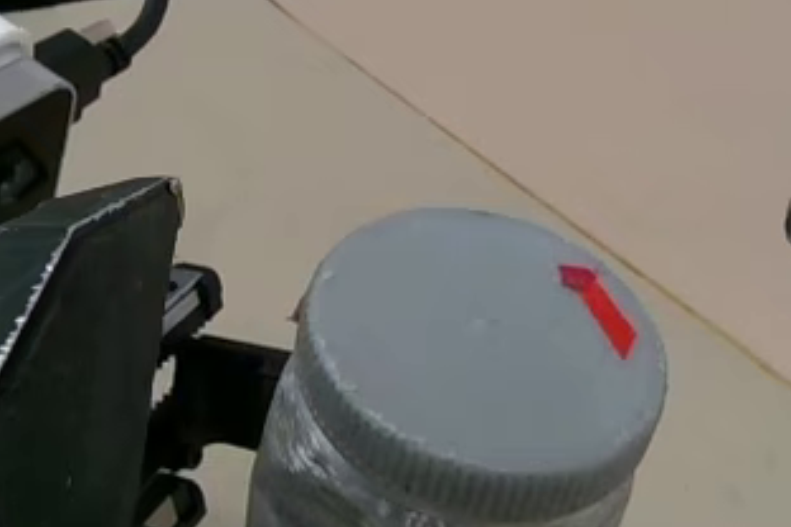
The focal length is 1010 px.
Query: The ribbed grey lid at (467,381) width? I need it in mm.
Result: 51 mm
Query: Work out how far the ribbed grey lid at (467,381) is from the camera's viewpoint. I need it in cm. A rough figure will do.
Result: 13 cm
